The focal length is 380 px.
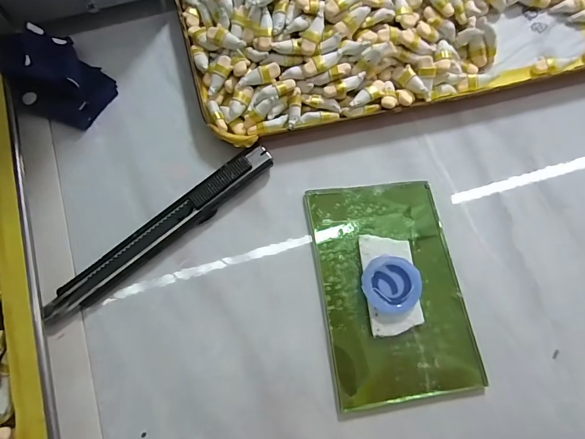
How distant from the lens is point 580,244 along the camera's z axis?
206 mm

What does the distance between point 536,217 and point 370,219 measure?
8.7cm

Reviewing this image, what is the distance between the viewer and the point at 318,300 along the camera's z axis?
190 millimetres

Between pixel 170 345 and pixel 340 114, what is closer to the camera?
pixel 170 345

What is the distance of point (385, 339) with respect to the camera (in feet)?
0.600

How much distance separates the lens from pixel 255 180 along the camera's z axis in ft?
0.665

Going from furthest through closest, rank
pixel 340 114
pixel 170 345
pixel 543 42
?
pixel 543 42 > pixel 340 114 > pixel 170 345

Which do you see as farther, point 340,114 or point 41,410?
point 340,114

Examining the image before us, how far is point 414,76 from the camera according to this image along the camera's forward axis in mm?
205

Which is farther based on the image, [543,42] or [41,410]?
[543,42]

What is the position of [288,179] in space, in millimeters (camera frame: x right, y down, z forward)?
(-3, -21, 203)

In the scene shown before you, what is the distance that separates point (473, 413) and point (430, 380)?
0.025 metres

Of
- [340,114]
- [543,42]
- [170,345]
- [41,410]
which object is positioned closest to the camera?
[41,410]

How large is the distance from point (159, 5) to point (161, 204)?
124mm

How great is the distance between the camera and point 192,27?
0.207 metres

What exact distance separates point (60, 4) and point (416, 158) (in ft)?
0.682

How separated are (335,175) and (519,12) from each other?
150mm

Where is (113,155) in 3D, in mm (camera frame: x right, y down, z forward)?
(-98, -35, 200)

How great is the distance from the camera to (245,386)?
0.584ft

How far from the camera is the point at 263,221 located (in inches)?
7.78

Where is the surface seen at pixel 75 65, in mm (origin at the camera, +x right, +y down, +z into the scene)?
(-118, -84, 198)

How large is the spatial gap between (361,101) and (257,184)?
2.70 inches

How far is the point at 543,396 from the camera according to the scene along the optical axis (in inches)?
7.26
